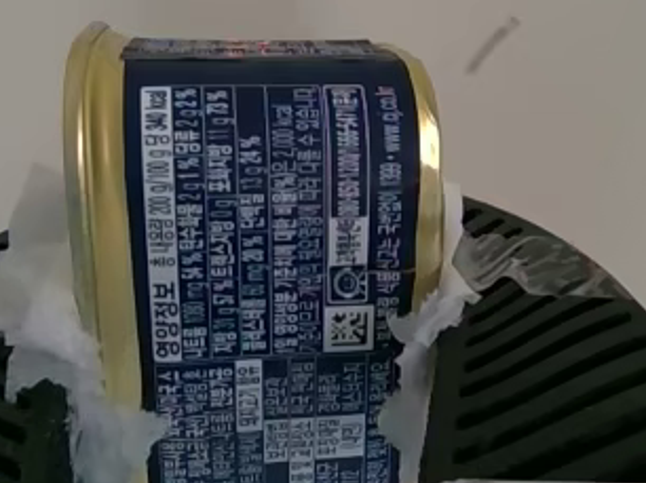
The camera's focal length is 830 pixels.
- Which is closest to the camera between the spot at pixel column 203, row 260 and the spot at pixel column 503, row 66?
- Closer: the spot at pixel column 203, row 260
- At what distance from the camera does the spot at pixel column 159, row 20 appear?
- Maybe 11.2 inches.
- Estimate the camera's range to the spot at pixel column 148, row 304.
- I'd estimate 4.1 inches.
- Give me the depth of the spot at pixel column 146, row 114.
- That's 3.9 inches.
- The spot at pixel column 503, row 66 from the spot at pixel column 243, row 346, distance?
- It comes to 7.7 inches.
